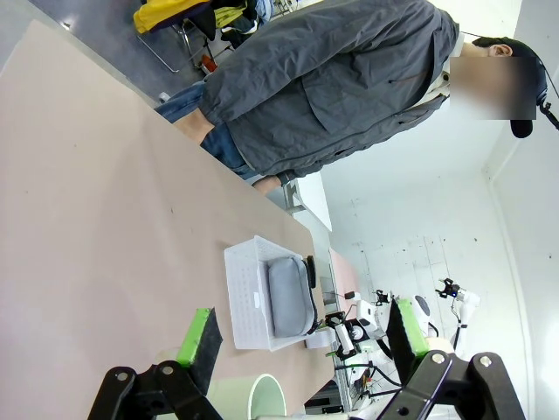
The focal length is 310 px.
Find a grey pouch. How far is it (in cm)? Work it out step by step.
Position in the image: (292, 277)
Edges: (270, 298), (311, 295)
Size in pixels = √((311 − 270)² + (298 − 295)²) = 41 px
True size ≈ 9.6 cm
Distance from the camera = focal length × true size ÷ size in pixels = 310 × 9.6 ÷ 41 = 72.6 cm
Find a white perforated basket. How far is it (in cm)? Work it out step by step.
Position in the image: (247, 258)
Edges: (261, 238), (269, 350)
Size in pixels = √((269 − 261)² + (350 − 238)²) = 112 px
True size ≈ 20.9 cm
Distance from the camera = focal length × true size ÷ size in pixels = 310 × 20.9 ÷ 112 = 57.8 cm
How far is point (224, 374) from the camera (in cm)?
49.0
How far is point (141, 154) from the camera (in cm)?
43.6
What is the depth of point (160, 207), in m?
0.45
